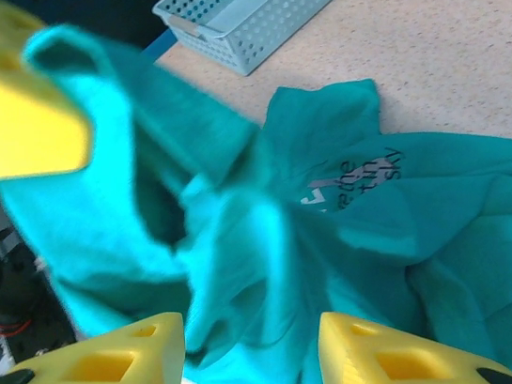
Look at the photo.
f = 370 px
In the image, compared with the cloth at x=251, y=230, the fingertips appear lower.
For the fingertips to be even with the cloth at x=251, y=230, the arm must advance 0.9 inches.
